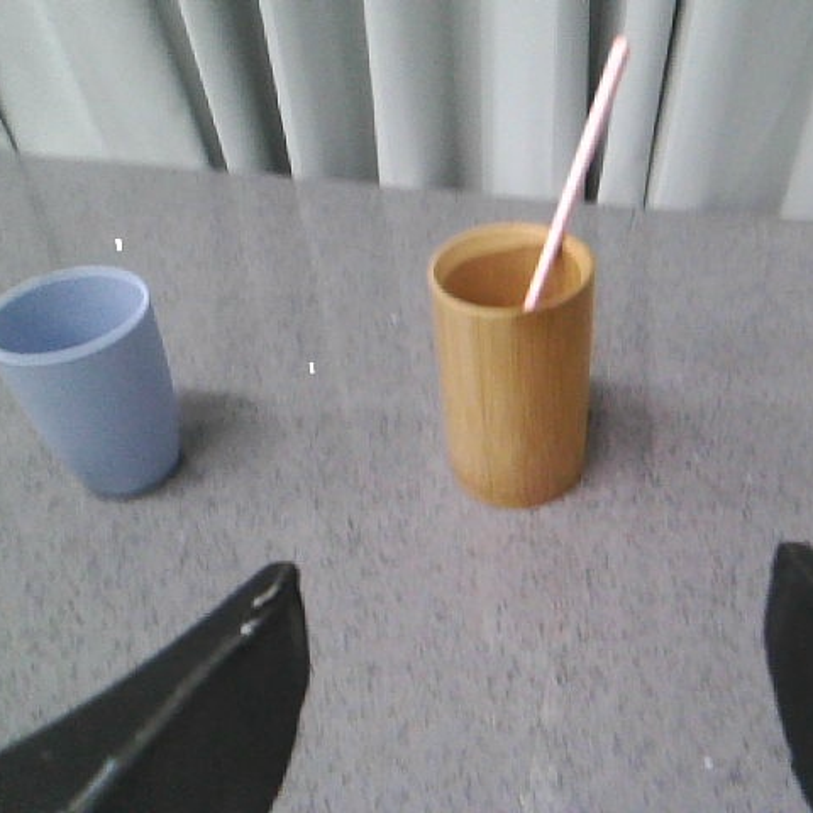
Input: Which is closer to the manipulator's fingertips, the pale pink chopstick or the tan bamboo cup?
Output: tan bamboo cup
